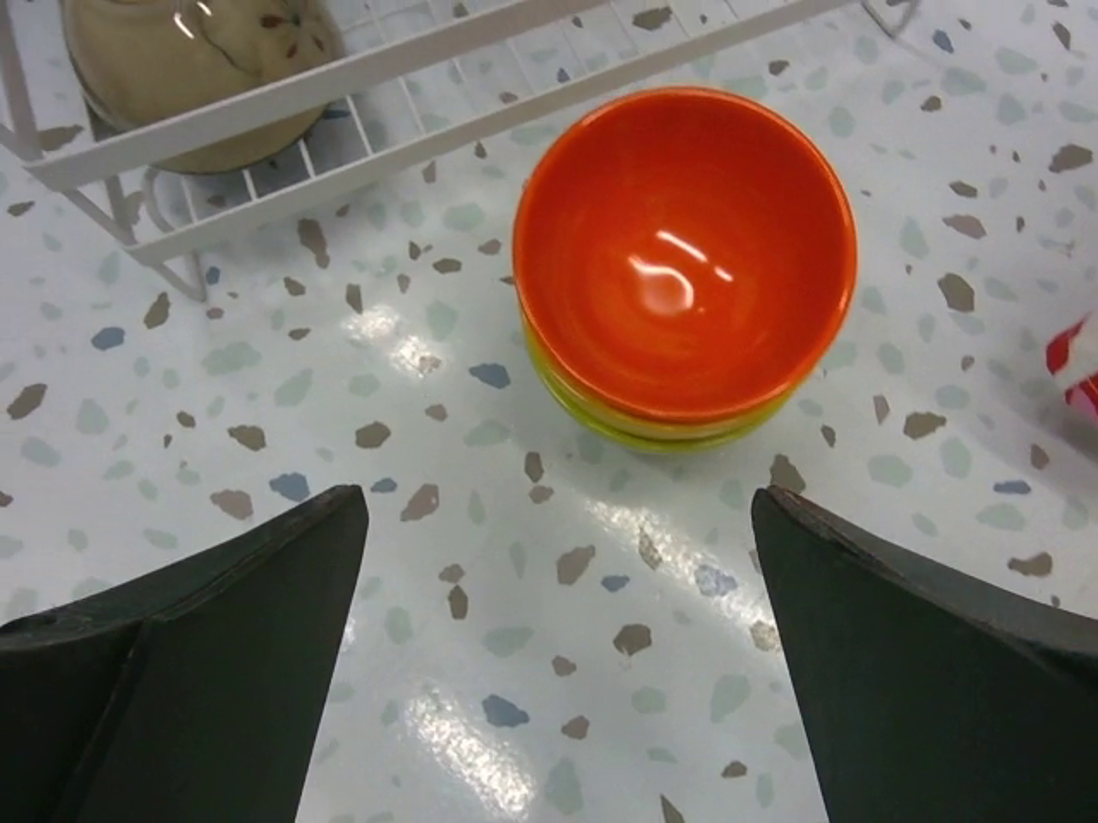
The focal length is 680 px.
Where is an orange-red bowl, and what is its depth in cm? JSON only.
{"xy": [688, 244], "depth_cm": 24.6}
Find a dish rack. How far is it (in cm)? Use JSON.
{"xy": [443, 103], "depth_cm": 35.5}
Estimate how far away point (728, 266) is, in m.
0.244
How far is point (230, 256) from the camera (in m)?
0.333
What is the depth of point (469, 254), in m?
0.331
